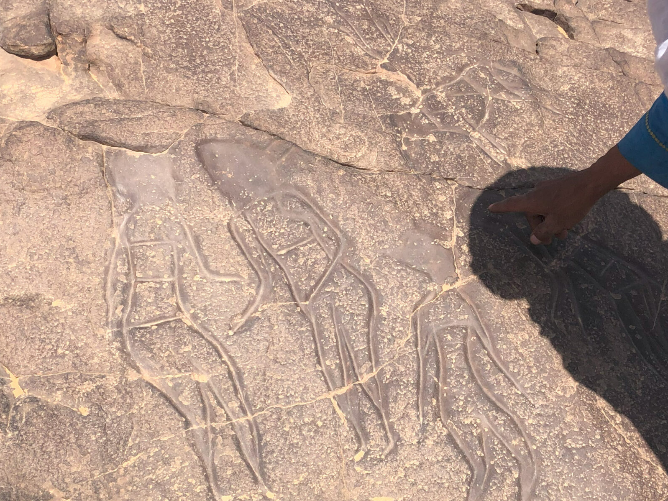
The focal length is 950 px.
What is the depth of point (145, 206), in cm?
160.0
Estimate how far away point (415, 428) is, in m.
1.494
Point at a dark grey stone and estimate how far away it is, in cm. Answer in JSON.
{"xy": [25, 19], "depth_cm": 181.6}
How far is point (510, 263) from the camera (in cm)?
168.6
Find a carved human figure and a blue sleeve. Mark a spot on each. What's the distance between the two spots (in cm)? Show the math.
Carved human figure: pixel (174, 310), depth ≈ 152.5 cm
Blue sleeve: pixel (664, 153), depth ≈ 142.6 cm
Offset in the image plane ≈ 79.4 cm
Depth offset = 152.5 − 142.6 = 9.9 cm
Total distance = √(offset in the image plane² + depth offset²) = √(79.4² + 9.9²) = 80.0 cm
